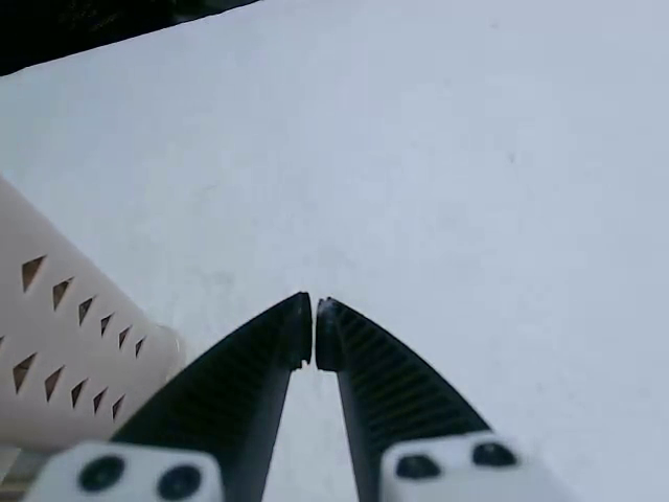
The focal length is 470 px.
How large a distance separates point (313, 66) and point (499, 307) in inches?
8.73

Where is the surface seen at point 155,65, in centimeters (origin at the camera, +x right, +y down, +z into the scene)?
(-13.5, -13.9, 37.1)

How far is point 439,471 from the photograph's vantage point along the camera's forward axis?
2.98 inches

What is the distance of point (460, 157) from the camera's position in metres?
0.310

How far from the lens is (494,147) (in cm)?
31.1

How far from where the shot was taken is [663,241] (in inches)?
10.66

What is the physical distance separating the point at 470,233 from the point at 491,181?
0.134 ft

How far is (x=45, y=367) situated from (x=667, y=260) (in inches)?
11.92

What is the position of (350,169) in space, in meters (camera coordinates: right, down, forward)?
(0.014, -0.049, 0.312)

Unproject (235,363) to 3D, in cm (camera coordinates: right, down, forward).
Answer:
(-2.1, 2.7, 10.7)

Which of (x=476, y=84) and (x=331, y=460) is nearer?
(x=331, y=460)

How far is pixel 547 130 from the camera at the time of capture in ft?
1.030

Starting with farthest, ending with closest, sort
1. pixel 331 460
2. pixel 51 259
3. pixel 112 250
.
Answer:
pixel 112 250, pixel 331 460, pixel 51 259

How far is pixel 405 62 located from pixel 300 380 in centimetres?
24.2

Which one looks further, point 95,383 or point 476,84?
point 476,84

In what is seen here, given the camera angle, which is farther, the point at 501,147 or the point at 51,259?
the point at 501,147

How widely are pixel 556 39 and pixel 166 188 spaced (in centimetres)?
30.1

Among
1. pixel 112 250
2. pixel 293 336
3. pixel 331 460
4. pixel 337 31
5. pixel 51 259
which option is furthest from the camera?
pixel 337 31

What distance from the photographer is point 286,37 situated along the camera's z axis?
0.375m

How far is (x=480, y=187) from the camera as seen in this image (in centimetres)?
29.8

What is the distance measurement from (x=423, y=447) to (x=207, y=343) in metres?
0.202

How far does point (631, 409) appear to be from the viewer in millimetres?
231

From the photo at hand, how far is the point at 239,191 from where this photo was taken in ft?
1.021
